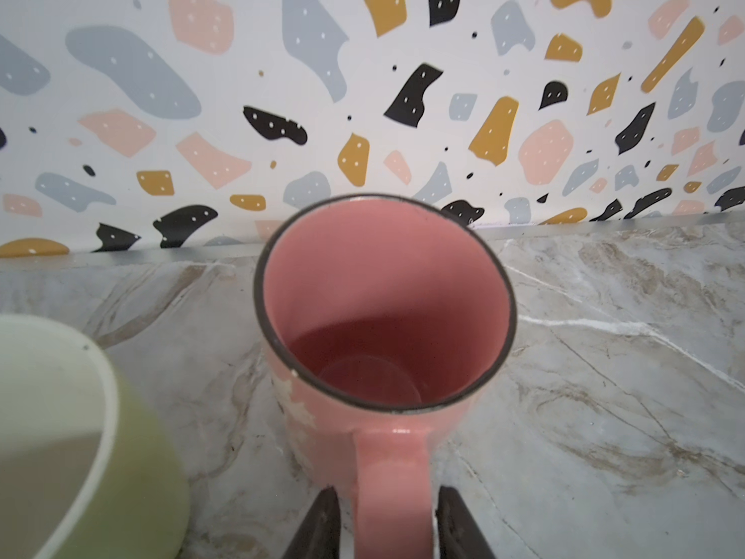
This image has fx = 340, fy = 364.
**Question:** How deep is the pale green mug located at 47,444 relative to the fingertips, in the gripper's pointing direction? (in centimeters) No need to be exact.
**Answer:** 4 cm.

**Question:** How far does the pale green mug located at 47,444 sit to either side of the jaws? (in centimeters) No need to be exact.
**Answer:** Left 14 cm.

